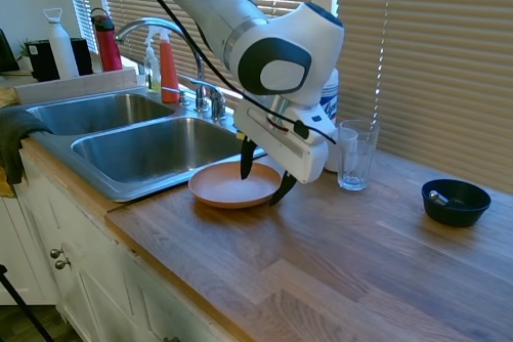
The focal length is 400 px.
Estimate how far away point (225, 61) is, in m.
0.564
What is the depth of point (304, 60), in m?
0.550
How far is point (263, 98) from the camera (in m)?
0.703
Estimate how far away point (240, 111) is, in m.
0.732
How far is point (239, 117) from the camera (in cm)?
73.9
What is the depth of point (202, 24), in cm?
58.1
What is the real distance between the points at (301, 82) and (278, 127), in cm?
10.9
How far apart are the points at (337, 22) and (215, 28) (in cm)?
17.1
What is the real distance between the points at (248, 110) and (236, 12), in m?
0.186
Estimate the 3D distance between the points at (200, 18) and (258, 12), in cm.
8.6
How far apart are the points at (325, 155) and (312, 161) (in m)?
0.029
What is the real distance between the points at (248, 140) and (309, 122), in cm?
16.2
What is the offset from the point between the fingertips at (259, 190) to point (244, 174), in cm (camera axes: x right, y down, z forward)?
-3.0, -3.2, -0.1
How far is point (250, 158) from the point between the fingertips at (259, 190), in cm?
6.7
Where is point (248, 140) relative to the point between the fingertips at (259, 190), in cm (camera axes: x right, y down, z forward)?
-1.9, -9.1, -3.9
